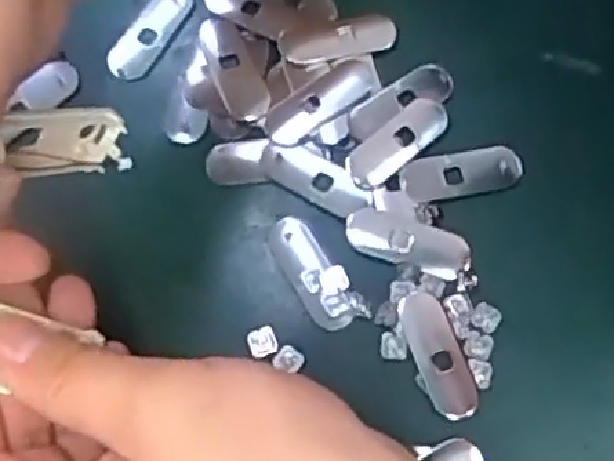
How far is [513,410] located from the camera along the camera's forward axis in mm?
318

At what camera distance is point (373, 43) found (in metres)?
0.369

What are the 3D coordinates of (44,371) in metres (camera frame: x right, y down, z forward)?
(-0.073, 0.040, 0.249)

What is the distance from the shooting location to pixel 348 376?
0.326 m

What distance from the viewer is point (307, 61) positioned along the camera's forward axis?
14.39 inches

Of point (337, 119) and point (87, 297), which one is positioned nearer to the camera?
point (87, 297)

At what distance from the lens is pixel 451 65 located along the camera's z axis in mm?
364

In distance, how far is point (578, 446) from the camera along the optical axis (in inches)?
12.32

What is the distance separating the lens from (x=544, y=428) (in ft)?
1.036

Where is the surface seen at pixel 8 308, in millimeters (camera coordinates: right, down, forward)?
(-88, 23, 264)

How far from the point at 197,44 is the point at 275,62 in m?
0.035

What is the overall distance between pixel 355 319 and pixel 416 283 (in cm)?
2.8

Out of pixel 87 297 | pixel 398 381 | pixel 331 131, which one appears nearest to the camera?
pixel 87 297

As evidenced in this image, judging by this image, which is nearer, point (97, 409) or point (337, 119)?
point (97, 409)

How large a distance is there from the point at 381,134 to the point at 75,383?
0.166m

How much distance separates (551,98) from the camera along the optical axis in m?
0.357

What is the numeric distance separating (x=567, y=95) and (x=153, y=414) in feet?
0.738

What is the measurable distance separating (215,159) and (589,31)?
0.171 m

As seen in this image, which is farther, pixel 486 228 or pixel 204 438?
pixel 486 228

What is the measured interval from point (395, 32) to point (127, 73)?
11.6 centimetres

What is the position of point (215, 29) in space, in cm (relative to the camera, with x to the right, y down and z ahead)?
(-3.8, -8.6, 37.2)

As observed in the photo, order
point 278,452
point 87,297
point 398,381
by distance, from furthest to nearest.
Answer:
point 398,381 → point 87,297 → point 278,452

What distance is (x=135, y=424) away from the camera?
230 mm
